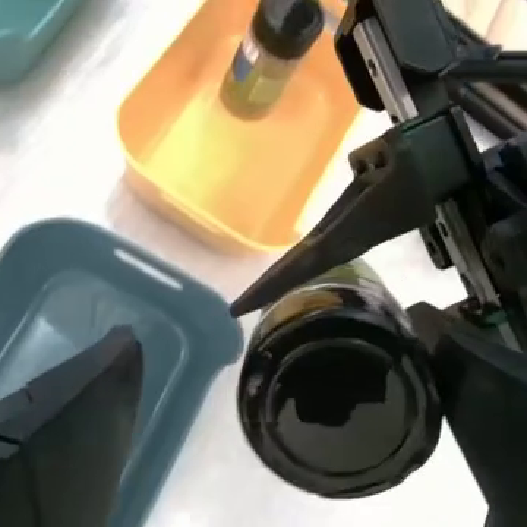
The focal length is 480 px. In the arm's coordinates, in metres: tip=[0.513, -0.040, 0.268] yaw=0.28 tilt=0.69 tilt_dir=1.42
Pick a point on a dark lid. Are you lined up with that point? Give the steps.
Dark lid: at (277, 27)
Going straight down, the gripper lands at: (285, 350)
Error right in the image ≈ 0.055 m
Error up in the image ≈ 0.214 m
Image right, in the arm's axes = (cos(yaw), sin(yaw)) = (cos(0.28), sin(0.28)) = (0.961, 0.276)
Image up, in the arm's axes = (-sin(yaw), cos(yaw)) = (-0.276, 0.961)
Move = error right × image right + error up × image up = 0.055 × (0.961, 0.276) + 0.214 × (-0.276, 0.961) = (-0.006, 0.221) m
Target = tip + move = (0.513, -0.040) + (-0.006, 0.221) = (0.507, 0.181) m
Length of the move = √((-0.006)² + 0.221²) = 0.221 m
Lined up (within 0.02 m)? 0.221 ≥ 0.02, so no
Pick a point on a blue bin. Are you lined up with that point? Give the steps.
Blue bin: at (72, 284)
Going straight down, the gripper lands at: (285, 350)
Error right in the image ≈ -0.054 m
Error up in the image ≈ 0.065 m
Image right, in the arm's axes = (cos(yaw), sin(yaw)) = (cos(0.28), sin(0.28)) = (0.961, 0.276)
Image up, in the arm's axes = (-sin(yaw), cos(yaw)) = (-0.276, 0.961)
Move = error right × image right + error up × image up = -0.054 × (0.961, 0.276) + 0.065 × (-0.276, 0.961) = (-0.070, 0.048) m
Target = tip + move = (0.513, -0.040) + (-0.070, 0.048) = (0.443, 0.008) m
Length of the move = √((-0.070)² + 0.048²) = 0.085 m
Lined up (within 0.02 m)? 0.085 ≥ 0.02, so no
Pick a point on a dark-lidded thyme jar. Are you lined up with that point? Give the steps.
Dark-lidded thyme jar: at (340, 410)
Going straight down, the gripper lands at: (285, 350)
Error right in the image ≈ 0.006 m
Error up in the image ≈ -0.013 m
Image right, in the arm's axes = (cos(yaw), sin(yaw)) = (cos(0.28), sin(0.28)) = (0.961, 0.276)
Image up, in the arm's axes = (-sin(yaw), cos(yaw)) = (-0.276, 0.961)
Move = error right × image right + error up × image up = 0.006 × (0.961, 0.276) + (-0.013) × (-0.276, 0.961) = (0.009, -0.011) m
Target = tip + move = (0.513, -0.040) + (0.009, -0.011) = (0.522, -0.051) m
Length of the move = √(0.009² + (-0.011)²) = 0.014 m
Lined up (within 0.02 m)? 0.014 < 0.02, so yes
